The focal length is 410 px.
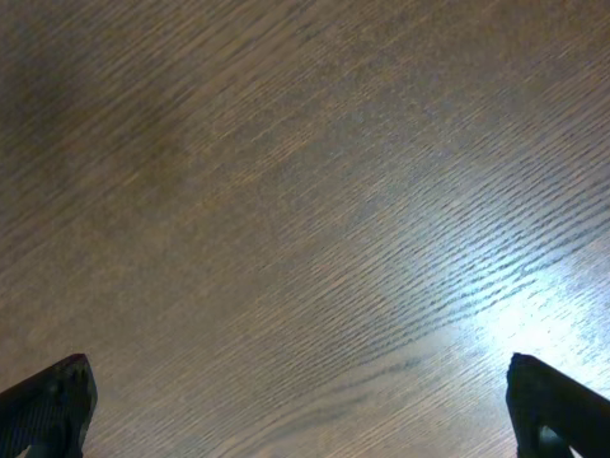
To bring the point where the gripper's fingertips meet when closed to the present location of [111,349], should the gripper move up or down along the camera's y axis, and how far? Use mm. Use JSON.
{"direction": "down", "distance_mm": 28}

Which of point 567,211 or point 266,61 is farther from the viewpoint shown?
point 567,211

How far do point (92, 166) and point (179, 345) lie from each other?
0.330ft

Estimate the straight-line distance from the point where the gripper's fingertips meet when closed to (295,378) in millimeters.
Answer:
138

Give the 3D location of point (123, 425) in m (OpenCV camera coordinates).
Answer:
(-0.099, 0.107, 0.221)

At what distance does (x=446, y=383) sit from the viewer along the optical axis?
234 mm

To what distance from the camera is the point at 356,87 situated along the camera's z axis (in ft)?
0.648

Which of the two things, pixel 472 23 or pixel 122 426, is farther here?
pixel 122 426

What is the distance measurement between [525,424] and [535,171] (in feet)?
0.532

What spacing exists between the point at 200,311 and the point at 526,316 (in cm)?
17.7

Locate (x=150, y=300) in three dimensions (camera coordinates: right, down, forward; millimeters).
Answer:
(-79, 37, 209)

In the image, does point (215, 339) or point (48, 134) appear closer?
point (48, 134)

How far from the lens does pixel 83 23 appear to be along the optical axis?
0.181m

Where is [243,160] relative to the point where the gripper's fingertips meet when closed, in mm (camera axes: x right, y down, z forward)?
(-27, -67, 105)

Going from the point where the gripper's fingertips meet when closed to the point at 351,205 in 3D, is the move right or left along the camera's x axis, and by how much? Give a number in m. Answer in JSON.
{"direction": "right", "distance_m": 0.026}

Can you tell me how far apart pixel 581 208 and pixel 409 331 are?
0.365 feet

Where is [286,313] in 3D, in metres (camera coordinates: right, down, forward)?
(-0.010, 0.044, 0.217)

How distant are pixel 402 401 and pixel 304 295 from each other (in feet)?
0.278

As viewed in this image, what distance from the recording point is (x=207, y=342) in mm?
216

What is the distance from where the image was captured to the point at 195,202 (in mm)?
201

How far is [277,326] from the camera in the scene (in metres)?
0.218

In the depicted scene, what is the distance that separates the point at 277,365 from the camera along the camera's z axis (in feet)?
0.730

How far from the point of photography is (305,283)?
0.215 m

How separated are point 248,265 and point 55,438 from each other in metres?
0.131

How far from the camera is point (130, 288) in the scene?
0.678 feet
